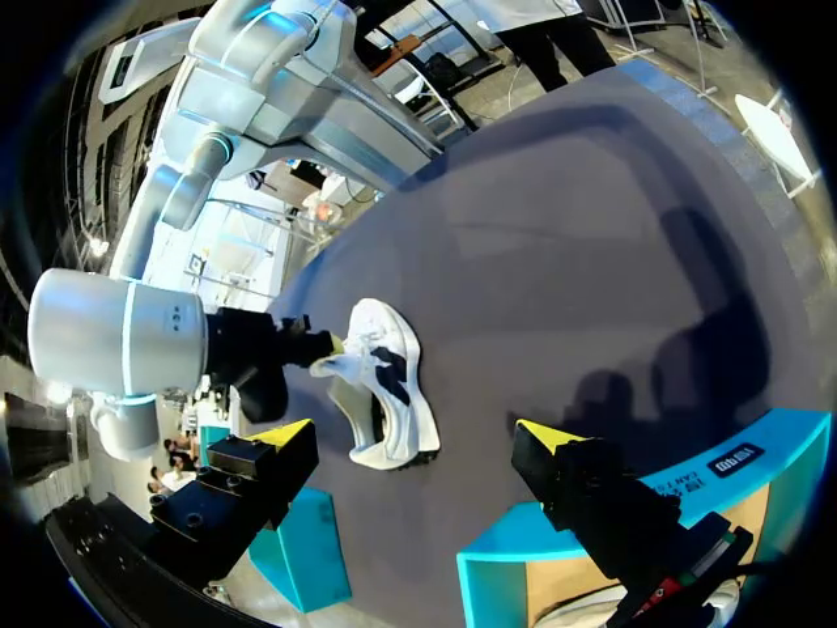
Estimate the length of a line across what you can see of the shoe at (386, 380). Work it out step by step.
True size: about 13.5 cm
Opposite edges: (337, 404), (417, 366)
Size in pixels = sqrt((417 - 337)^2 + (404 - 366)^2) = 89 px
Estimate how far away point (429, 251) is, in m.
0.475
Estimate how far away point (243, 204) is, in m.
2.696
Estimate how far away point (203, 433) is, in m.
1.234
